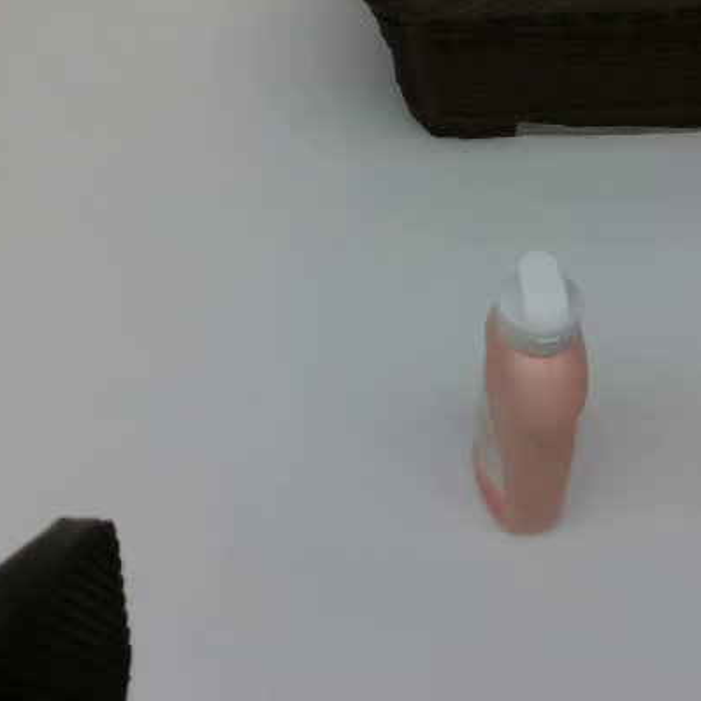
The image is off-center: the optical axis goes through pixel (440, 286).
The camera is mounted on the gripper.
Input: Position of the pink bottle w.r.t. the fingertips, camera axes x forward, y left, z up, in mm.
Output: (221, -27, -13)
